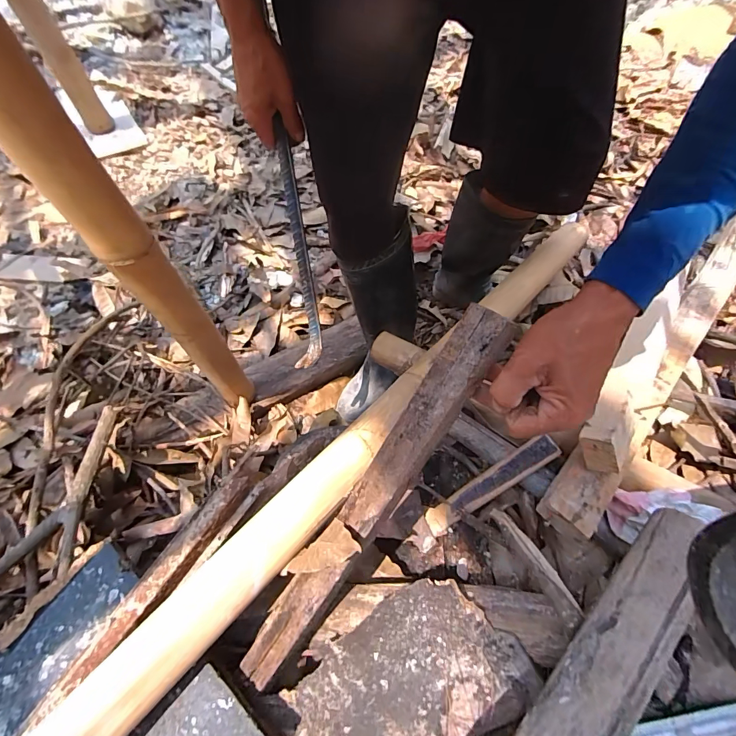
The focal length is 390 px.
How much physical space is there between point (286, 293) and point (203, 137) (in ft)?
2.479

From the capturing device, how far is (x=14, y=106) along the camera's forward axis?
296 mm

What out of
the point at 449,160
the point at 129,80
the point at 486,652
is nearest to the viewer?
the point at 486,652

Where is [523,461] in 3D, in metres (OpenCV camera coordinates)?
(0.216, 0.131, 0.549)

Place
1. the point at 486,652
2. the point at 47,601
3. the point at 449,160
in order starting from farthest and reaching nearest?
the point at 449,160, the point at 47,601, the point at 486,652

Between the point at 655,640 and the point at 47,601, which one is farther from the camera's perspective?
the point at 47,601

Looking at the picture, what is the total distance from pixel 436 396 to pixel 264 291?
2.277 ft

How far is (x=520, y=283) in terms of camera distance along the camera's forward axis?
0.701m

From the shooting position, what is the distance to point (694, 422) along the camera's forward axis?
653 millimetres

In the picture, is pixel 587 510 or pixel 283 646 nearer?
pixel 283 646

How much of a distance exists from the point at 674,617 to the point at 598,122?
569 millimetres

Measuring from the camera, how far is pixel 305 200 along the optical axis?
1204 millimetres

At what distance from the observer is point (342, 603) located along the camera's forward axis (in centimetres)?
47.4

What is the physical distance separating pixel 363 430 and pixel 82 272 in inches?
33.28

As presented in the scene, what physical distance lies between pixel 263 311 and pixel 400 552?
627 millimetres

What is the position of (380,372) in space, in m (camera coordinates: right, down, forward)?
(0.027, 0.009, 0.853)

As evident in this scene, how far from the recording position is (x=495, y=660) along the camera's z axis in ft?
1.331

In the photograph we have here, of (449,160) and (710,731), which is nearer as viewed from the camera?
(710,731)

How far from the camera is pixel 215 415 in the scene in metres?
0.818

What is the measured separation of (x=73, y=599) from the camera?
45.1 centimetres

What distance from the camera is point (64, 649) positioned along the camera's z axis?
428 mm

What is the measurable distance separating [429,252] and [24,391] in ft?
3.194

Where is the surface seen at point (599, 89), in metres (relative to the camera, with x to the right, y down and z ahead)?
(0.298, -0.358, 0.507)
